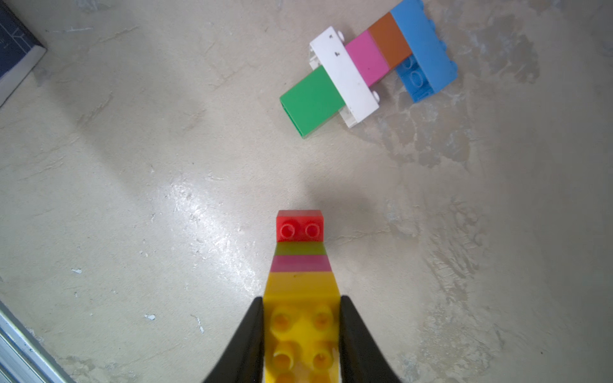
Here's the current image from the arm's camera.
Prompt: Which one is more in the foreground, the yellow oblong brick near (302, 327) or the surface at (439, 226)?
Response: The yellow oblong brick near (302, 327).

